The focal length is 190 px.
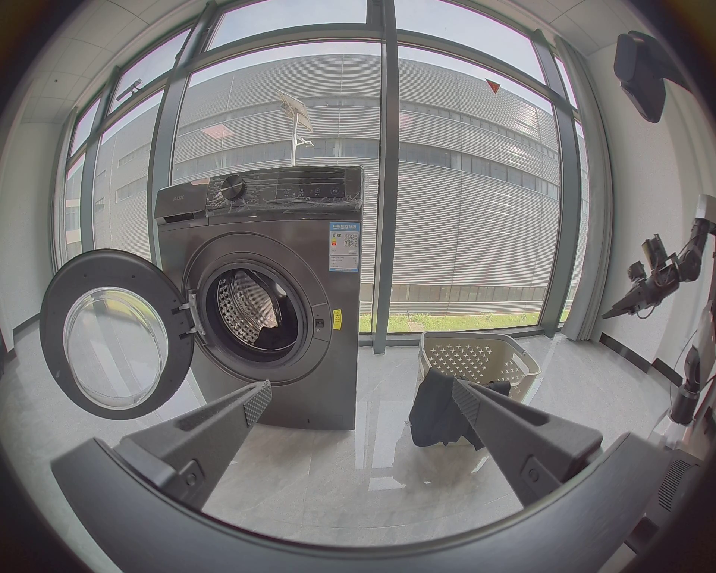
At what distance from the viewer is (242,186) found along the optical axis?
372 mm

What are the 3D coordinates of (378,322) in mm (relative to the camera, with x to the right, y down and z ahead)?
(116, 202, 1064)

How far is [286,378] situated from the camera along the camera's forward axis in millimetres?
535

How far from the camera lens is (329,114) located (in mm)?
866

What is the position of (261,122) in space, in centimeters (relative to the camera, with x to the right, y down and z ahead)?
(-57.2, -98.0, 87.1)

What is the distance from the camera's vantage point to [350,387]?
1.787 feet

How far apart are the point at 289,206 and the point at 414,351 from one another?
107.8cm

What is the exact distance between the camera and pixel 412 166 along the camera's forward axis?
943mm

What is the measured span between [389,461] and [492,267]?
4.108 feet

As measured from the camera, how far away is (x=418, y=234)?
106.3 cm

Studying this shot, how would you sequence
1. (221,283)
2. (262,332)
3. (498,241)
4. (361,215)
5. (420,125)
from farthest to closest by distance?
(498,241) → (420,125) → (262,332) → (221,283) → (361,215)

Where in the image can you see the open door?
[111,347]

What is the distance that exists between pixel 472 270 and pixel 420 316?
459mm

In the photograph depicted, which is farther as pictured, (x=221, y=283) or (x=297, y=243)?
(x=221, y=283)

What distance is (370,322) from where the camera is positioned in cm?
119.5

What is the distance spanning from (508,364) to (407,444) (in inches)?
19.05

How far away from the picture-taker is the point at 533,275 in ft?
3.886

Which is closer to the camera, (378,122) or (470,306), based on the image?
(378,122)
